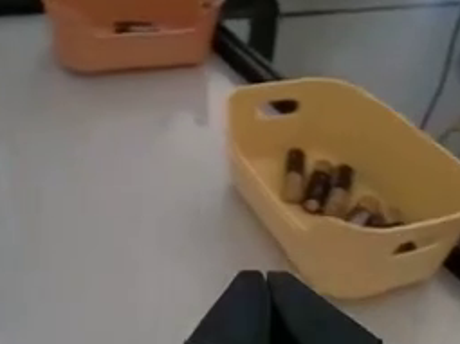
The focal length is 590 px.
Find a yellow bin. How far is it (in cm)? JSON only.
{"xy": [354, 260], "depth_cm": 29.1}
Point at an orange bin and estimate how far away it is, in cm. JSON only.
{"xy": [134, 17], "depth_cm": 57.9}
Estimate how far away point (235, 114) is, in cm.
37.9
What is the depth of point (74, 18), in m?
0.473
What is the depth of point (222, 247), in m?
0.345
